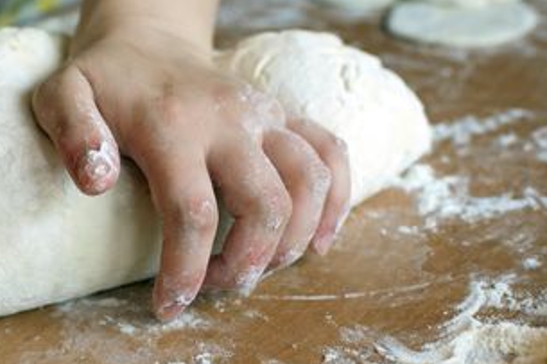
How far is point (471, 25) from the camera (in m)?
0.586
